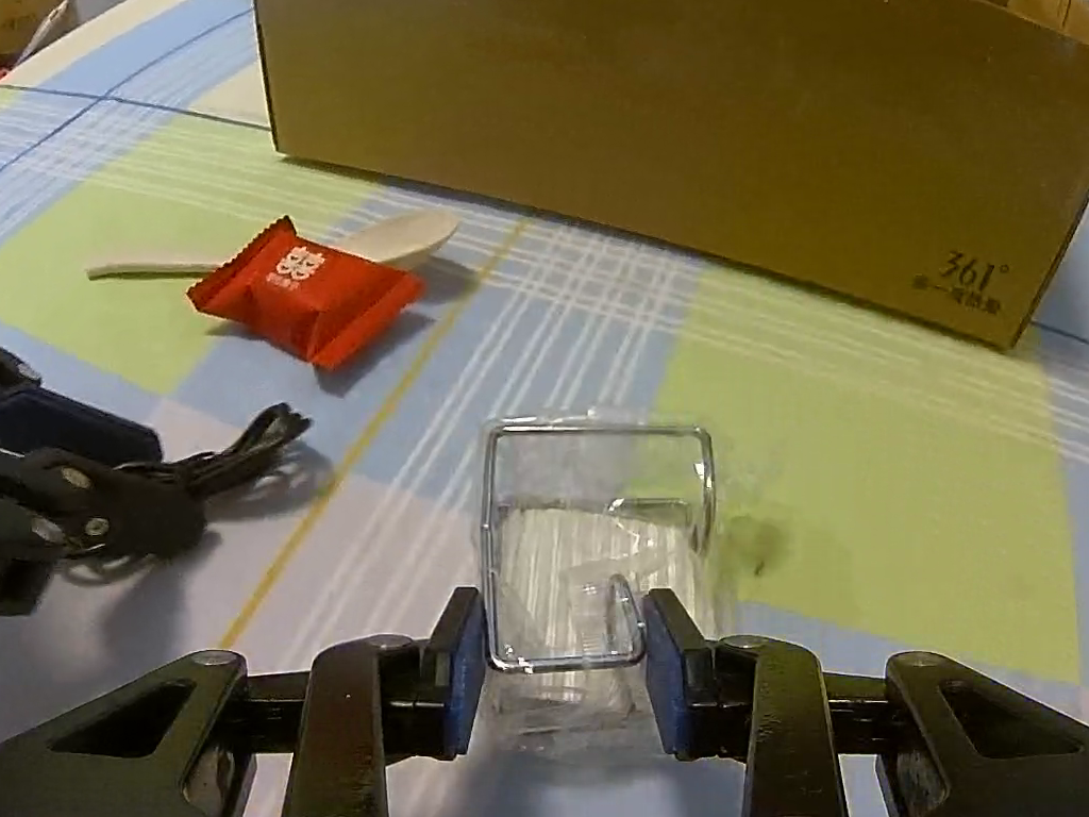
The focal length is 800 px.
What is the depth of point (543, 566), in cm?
14.5
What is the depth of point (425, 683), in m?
0.097
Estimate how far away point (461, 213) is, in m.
0.319
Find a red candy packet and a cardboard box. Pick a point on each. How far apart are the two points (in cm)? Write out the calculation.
Red candy packet: pixel (319, 302), depth ≈ 24.0 cm
Cardboard box: pixel (804, 77), depth ≈ 23.7 cm
Offset in the image plane ≈ 17.3 cm
Depth offset = 24.0 - 23.7 = 0.3 cm
Total distance = sqrt(offset in the image plane^2 + depth offset^2) = sqrt(17.3^2 + 0.3^2) = 17.3 cm
